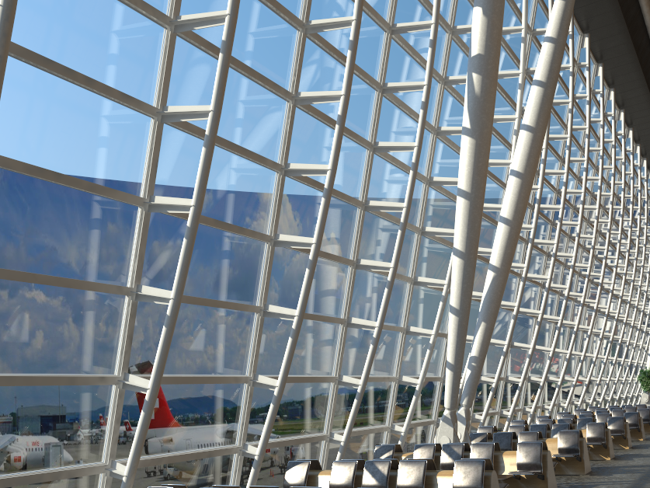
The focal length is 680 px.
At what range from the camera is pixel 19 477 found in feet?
23.4

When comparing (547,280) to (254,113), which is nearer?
(254,113)

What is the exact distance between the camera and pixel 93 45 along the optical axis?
7.86 meters

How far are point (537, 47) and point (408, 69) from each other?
866cm

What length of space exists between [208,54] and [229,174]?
5.31 feet

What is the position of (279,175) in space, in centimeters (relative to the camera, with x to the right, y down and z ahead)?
(-72, -107, 1095)

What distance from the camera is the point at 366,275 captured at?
1369cm

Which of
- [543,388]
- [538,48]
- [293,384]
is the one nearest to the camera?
[293,384]

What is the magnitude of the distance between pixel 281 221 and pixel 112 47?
3.97 m

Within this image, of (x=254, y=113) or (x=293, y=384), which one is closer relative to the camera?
(x=254, y=113)

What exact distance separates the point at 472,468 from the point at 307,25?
7044mm

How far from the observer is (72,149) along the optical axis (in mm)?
7672

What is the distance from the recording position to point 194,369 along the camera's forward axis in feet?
31.4

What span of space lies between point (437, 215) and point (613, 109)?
55.6ft

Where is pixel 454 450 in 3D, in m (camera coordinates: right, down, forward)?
(2.32, 3.67, 11.97)

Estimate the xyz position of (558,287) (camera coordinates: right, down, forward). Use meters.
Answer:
(8.14, 1.53, 24.22)

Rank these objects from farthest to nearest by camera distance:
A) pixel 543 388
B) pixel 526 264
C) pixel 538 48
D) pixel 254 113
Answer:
pixel 543 388 → pixel 538 48 → pixel 526 264 → pixel 254 113

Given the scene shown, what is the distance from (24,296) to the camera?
722 cm

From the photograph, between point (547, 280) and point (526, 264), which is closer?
point (526, 264)

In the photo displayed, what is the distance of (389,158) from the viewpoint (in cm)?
1392

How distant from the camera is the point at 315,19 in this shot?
454 inches

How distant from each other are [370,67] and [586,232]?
19887 mm

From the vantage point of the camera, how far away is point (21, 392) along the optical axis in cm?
722
